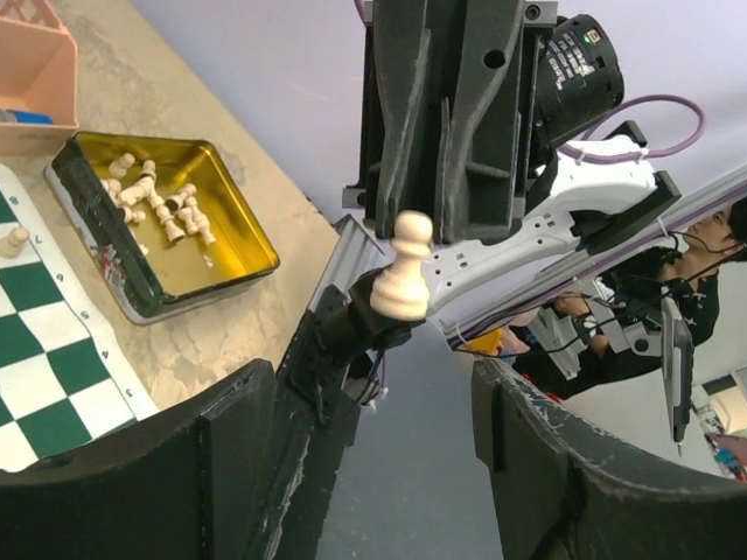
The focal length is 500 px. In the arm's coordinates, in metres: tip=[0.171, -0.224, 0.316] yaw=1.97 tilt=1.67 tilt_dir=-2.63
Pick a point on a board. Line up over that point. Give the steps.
Board: at (21, 384)
Where the gripper would land: below the picture
Gap right in the picture ≈ -0.048 m
Gap up in the picture ≈ 0.126 m
Picture right, in the arm's axes = (cos(yaw), sin(yaw)) = (cos(1.97), sin(1.97)) = (-0.389, 0.921)
Picture up, in the arm's axes = (-sin(yaw), cos(yaw)) = (-0.921, -0.389)
Move = gap right · picture right + gap up · picture up = -0.048 · (-0.389, 0.921) + 0.126 · (-0.921, -0.389) = (-0.097, -0.093) m
New position = tip + move = (0.171, -0.224) + (-0.097, -0.093) = (0.074, -0.317) m
Distance to move = √((-0.097)² + (-0.093)²) = 0.134 m
Already lined up (within 0.02 m)? 0.134 ≥ 0.02, so no
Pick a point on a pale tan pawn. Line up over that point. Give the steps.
Pale tan pawn: at (11, 244)
Where the gripper would land: below the picture
Gap right in the picture ≈ -0.112 m
Gap up in the picture ≈ 0.212 m
Picture right, in the arm's axes = (cos(yaw), sin(yaw)) = (cos(1.97), sin(1.97)) = (-0.389, 0.921)
Picture up, in the arm's axes = (-sin(yaw), cos(yaw)) = (-0.921, -0.389)
Move = gap right · picture right + gap up · picture up = -0.112 · (-0.389, 0.921) + 0.212 · (-0.921, -0.389) = (-0.152, -0.186) m
New position = tip + move = (0.171, -0.224) + (-0.152, -0.186) = (0.019, -0.410) m
Distance to move = √((-0.152)² + (-0.186)²) = 0.240 m
Already lined up (within 0.02 m)? 0.240 ≥ 0.02, so no
